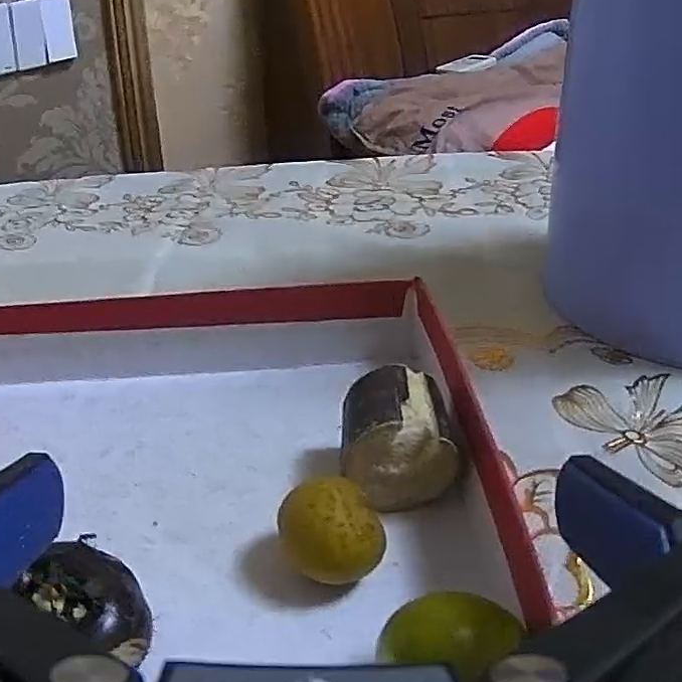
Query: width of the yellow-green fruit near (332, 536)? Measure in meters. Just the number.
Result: 0.026
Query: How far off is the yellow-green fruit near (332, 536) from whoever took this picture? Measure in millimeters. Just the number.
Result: 184
